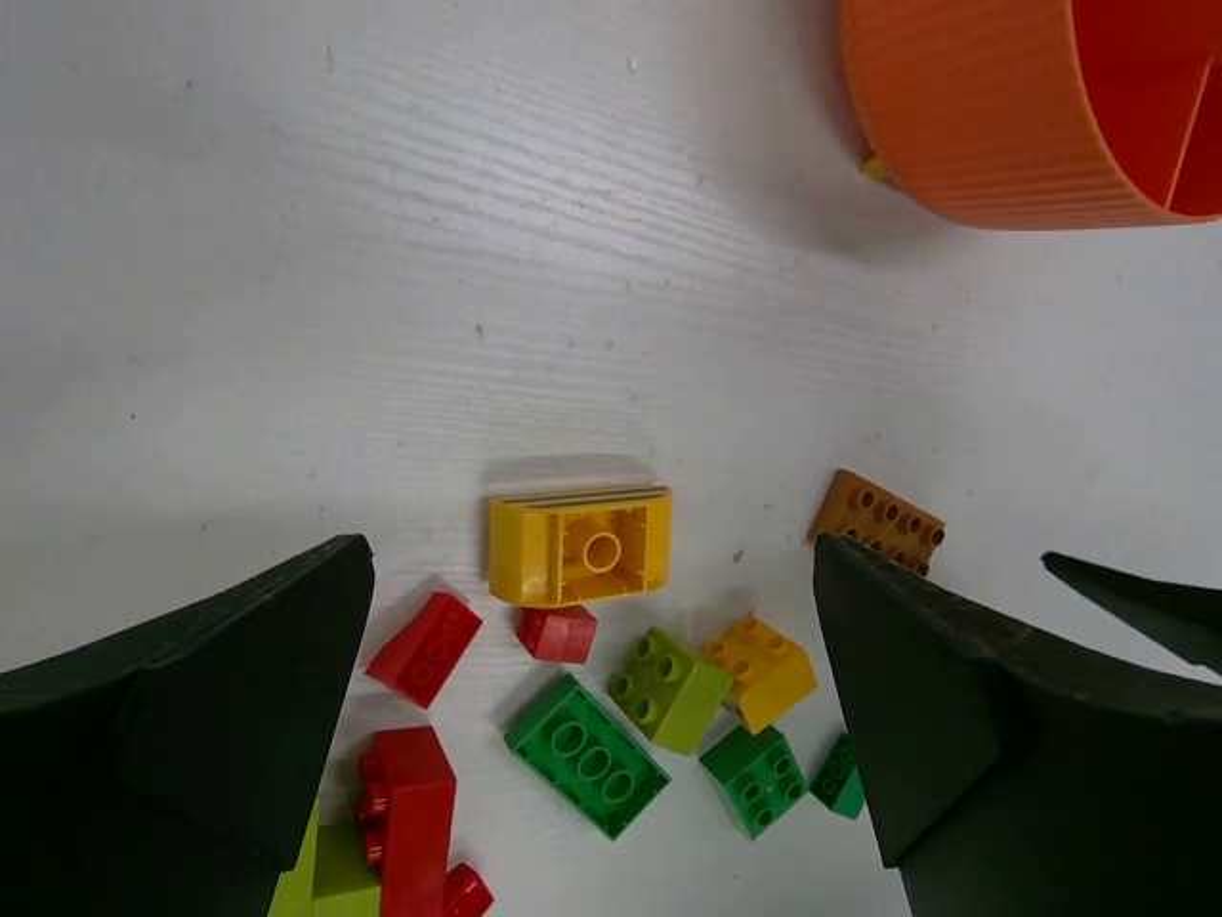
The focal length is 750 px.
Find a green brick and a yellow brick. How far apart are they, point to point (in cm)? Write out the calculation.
Green brick: at (566, 736), depth ~ 26.3 cm
Yellow brick: at (770, 669), depth ~ 26.8 cm
Offset across the image ~ 7.6 cm
Depth offset = 26.8 - 26.3 = 0.5 cm
Total distance = sqrt(offset across the image**2 + depth offset**2) = sqrt(7.6**2 + 0.5**2) = 7.6 cm
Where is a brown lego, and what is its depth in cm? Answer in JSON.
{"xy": [863, 511], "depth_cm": 29.7}
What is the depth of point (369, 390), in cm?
21.4
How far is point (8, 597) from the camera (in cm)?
18.6
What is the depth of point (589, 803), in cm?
27.2
